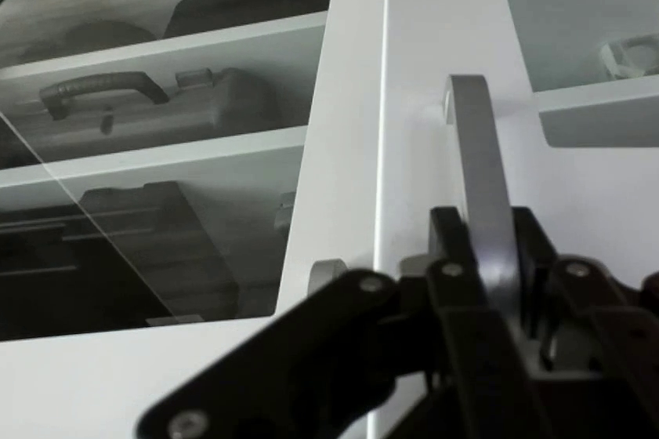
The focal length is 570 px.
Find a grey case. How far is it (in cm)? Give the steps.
Location: (221, 105)
Endpoints: (14, 126), (272, 89)
Size in the image = √((272 − 14)² + (126 − 89)²) = 261 px
Real size ≈ 30.9 cm
Distance = focal length × real size / size in the image = 570 × 30.9 / 261 = 67.5 cm
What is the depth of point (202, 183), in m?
0.520
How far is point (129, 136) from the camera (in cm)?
64.2
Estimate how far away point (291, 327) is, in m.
0.105
